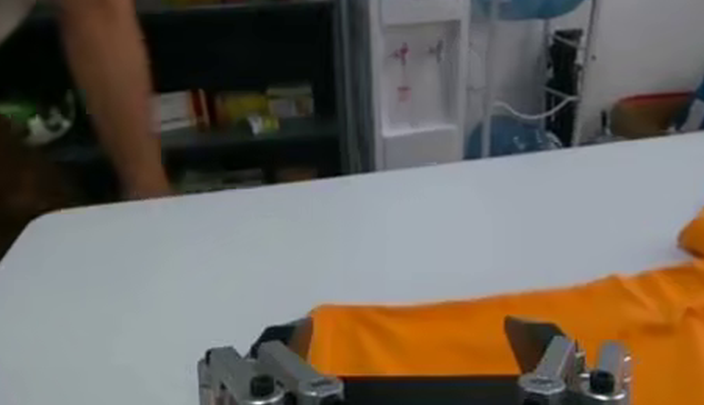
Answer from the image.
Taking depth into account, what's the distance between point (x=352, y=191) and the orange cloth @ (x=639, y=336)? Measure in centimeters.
The direct distance between point (x=352, y=191) and the orange cloth @ (x=639, y=336) works out to 30.7 centimeters.
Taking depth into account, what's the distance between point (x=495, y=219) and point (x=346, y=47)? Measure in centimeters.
The direct distance between point (x=495, y=219) and point (x=346, y=47) works out to 124.5 centimeters.
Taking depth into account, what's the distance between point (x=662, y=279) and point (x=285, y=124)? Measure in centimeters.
The direct distance between point (x=662, y=279) and point (x=285, y=124) works out to 140.8 centimeters.
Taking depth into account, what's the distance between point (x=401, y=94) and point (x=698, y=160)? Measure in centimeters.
The direct distance between point (x=401, y=94) and point (x=698, y=160) works out to 104.2 centimeters.
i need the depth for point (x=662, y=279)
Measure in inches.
In this image, the depth of point (x=662, y=279) is roughly 15.2 inches.
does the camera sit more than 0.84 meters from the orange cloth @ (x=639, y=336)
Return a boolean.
false
